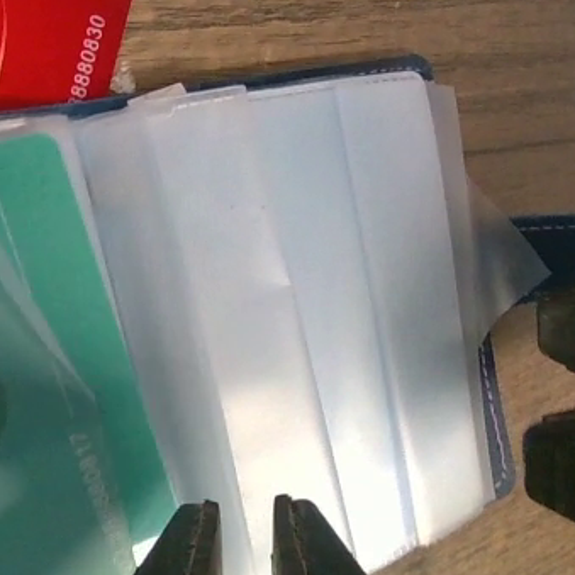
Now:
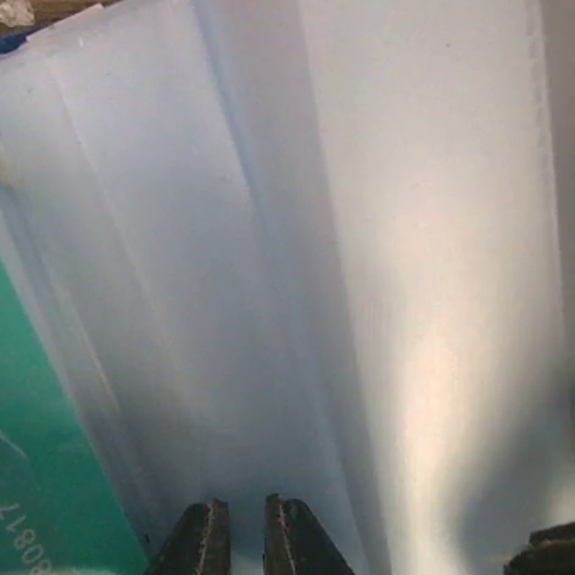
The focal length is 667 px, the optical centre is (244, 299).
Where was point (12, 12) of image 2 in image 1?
[120, 83]
